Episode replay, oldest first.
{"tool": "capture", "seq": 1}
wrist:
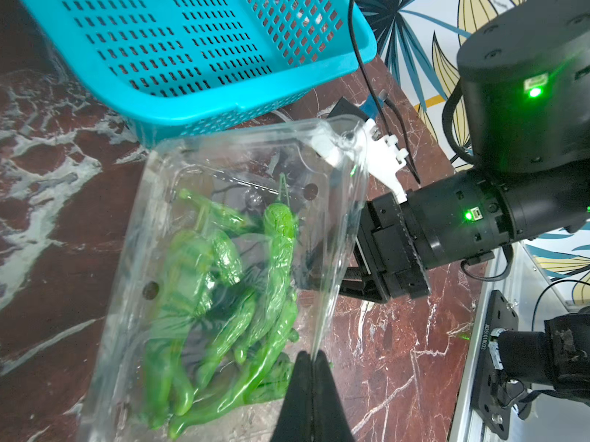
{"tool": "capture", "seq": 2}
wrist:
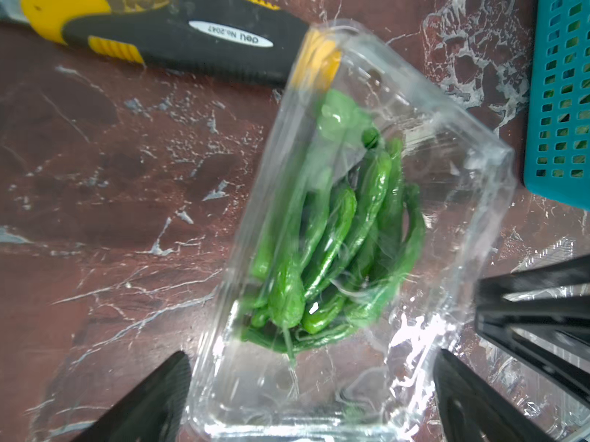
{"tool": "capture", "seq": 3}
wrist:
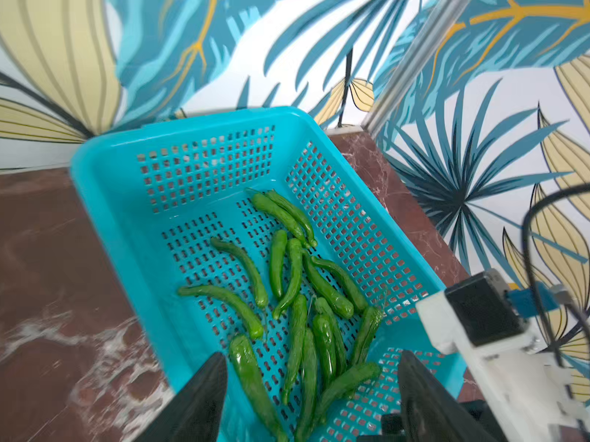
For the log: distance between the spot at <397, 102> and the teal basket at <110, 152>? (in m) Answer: 0.558
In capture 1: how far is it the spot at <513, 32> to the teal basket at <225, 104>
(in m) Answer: 0.150
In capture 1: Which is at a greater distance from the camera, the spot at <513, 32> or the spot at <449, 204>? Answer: spot at <449, 204>
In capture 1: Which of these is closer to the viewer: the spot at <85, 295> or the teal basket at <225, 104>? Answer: teal basket at <225, 104>
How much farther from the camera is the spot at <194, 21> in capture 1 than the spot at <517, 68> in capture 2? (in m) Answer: 0.069
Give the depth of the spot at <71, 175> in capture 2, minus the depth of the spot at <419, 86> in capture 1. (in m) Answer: -0.387
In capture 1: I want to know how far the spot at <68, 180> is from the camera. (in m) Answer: 0.190
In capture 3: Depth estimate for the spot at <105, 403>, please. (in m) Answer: 0.226
